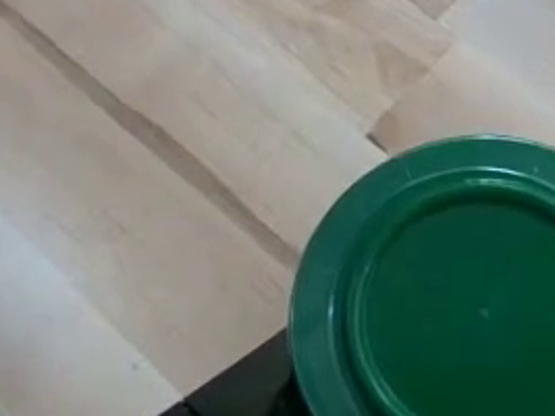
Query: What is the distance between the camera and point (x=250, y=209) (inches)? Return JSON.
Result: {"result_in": 8.0}
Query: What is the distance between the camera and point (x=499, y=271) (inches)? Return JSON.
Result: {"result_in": 2.8}
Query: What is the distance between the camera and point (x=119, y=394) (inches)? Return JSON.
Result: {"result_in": 7.6}
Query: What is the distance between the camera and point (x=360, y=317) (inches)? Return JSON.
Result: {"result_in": 2.9}
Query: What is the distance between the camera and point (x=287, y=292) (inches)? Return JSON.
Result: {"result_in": 7.5}
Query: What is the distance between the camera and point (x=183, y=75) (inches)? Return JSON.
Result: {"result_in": 8.8}
